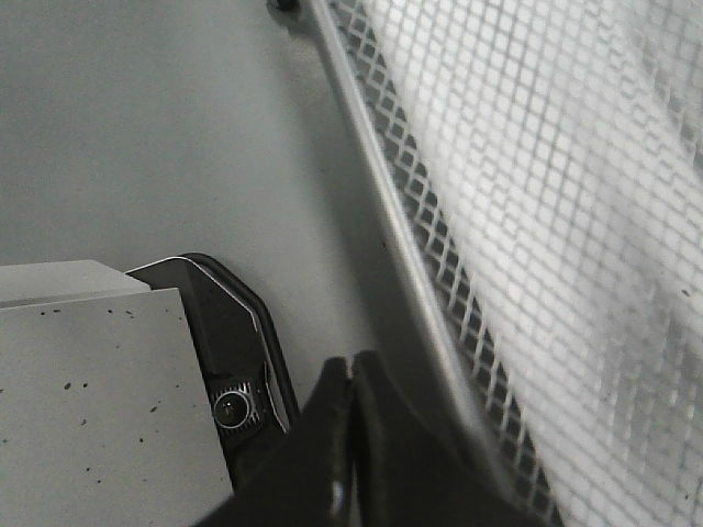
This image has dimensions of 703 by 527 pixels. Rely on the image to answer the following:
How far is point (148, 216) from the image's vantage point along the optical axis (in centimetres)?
102.4

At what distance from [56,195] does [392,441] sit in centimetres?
113.8

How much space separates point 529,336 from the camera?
0.640 ft

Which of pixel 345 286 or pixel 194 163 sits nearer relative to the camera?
pixel 345 286

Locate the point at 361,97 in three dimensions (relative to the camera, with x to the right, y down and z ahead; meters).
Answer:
(0.006, -0.065, 0.228)

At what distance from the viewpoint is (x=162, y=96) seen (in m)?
1.07

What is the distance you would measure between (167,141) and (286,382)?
0.52m

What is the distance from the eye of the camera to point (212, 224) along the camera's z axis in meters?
1.01

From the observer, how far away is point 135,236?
3.337 ft

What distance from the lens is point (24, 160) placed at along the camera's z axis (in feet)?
3.55

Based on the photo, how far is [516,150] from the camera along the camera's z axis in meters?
0.21

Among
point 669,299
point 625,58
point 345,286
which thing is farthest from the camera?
point 345,286

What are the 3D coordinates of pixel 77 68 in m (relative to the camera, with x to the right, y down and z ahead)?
(-0.548, -0.369, 1.106)

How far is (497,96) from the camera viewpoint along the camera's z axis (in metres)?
0.21

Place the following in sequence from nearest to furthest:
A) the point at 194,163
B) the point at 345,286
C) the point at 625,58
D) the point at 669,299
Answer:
the point at 669,299
the point at 625,58
the point at 345,286
the point at 194,163

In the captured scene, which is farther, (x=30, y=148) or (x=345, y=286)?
(x=30, y=148)

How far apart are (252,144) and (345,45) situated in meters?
0.83

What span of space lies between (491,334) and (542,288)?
2.5cm

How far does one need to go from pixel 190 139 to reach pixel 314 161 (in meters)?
0.25

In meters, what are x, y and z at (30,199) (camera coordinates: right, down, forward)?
(-0.617, -0.100, 1.060)

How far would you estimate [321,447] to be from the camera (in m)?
0.08

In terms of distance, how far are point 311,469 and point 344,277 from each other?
35.14 inches

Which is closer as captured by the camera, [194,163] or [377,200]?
[377,200]
